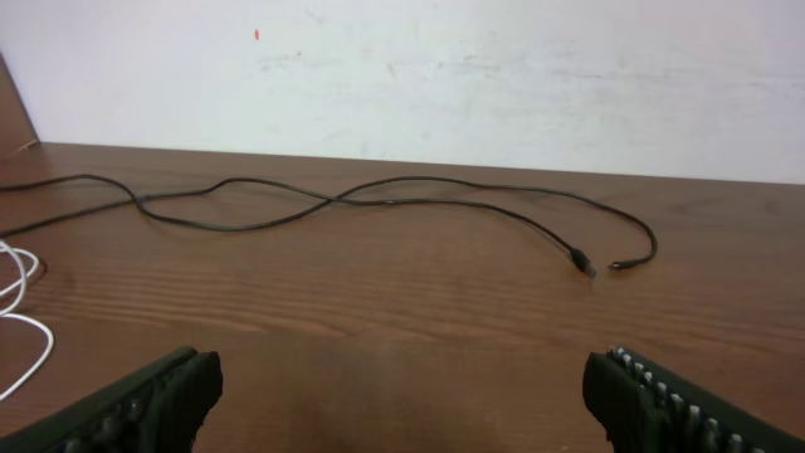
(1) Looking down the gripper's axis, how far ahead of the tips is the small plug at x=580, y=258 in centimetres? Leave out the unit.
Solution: 28.1
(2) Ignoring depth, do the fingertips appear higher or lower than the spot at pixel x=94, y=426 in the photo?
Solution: higher
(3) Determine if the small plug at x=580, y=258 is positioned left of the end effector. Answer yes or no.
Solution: no
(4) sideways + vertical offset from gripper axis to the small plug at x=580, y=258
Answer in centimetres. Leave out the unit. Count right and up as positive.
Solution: (17.4, -13.4)
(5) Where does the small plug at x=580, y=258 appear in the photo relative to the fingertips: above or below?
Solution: above
